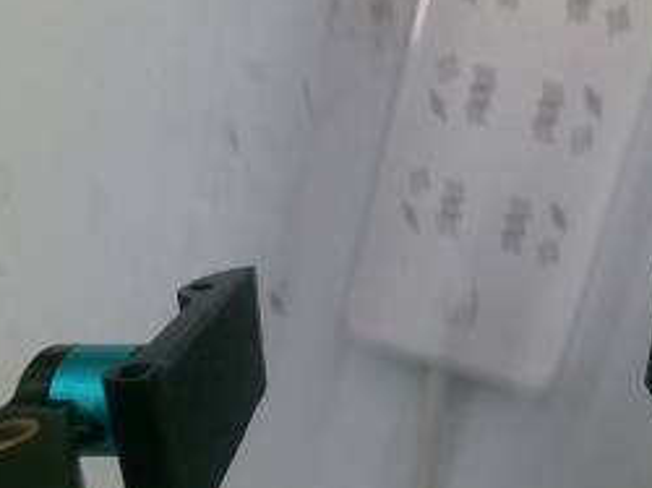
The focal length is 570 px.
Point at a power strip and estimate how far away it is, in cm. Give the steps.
Position in the image: (502, 181)
Opposite edges: (393, 127), (612, 193)
Apparent size = √((612 − 393)² + (193 − 127)²) = 229 px
True size ≈ 8.5 cm
Depth = focal length × true size / apparent size = 570 × 8.5 / 229 = 21.2 cm
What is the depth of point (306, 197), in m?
0.250
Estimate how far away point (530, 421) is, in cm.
24.8
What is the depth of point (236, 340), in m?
0.098
